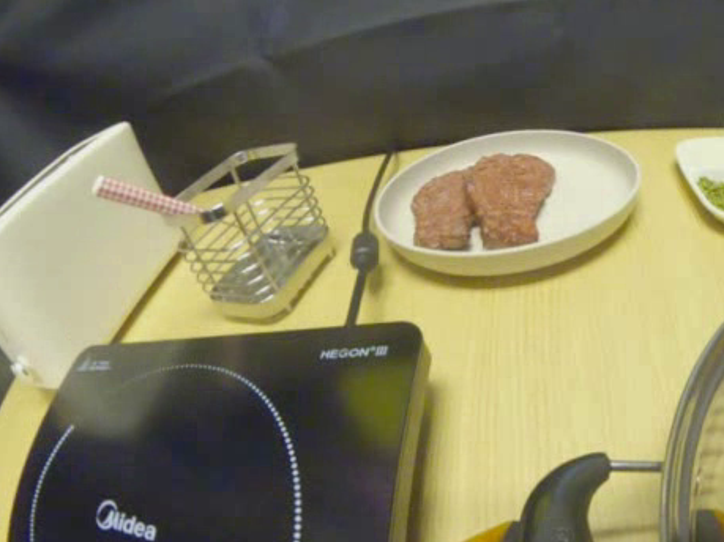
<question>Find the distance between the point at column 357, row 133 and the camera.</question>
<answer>60.2 cm.</answer>
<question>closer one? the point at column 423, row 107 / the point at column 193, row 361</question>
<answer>The point at column 193, row 361.</answer>
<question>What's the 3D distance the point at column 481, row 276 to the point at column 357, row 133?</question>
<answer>34.3 cm.</answer>
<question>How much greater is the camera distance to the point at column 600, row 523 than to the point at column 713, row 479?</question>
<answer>3.6 cm.</answer>
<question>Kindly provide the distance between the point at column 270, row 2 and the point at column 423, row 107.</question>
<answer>25.0 cm.</answer>
